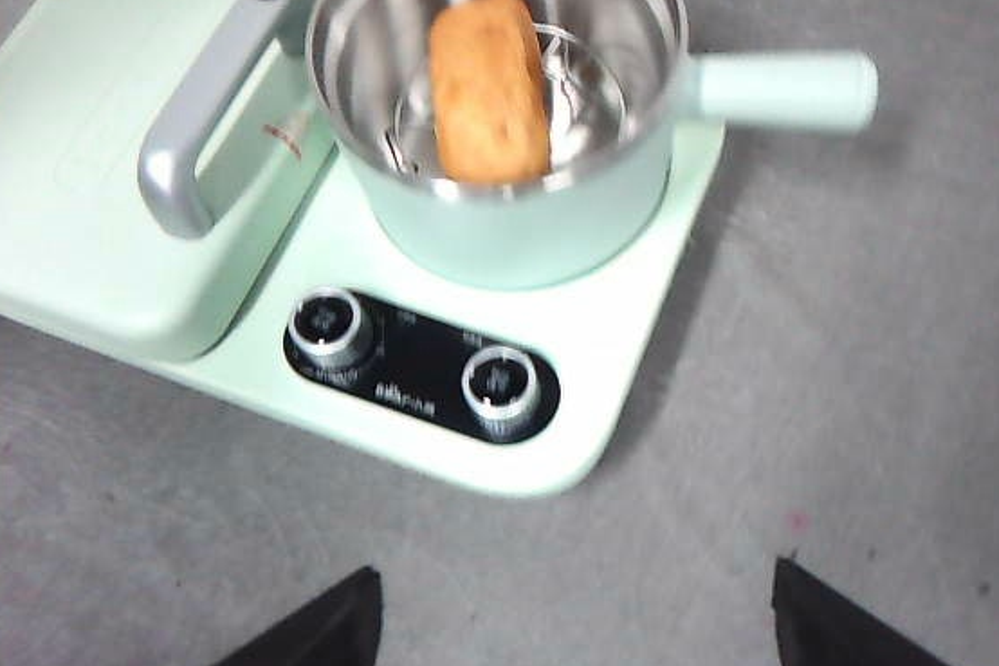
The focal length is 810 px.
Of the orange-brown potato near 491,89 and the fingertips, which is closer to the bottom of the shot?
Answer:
The fingertips are nearer the bottom of the shot than the orange-brown potato near 491,89.
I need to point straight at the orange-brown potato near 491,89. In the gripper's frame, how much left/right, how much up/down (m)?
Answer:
The sideways and vertical offset from the gripper's axis to the orange-brown potato near 491,89 is 0.034 m to the left and 0.069 m up.
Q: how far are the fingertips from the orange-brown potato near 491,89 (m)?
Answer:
Measured at the fingertips, my distance to the orange-brown potato near 491,89 is 0.258 m.
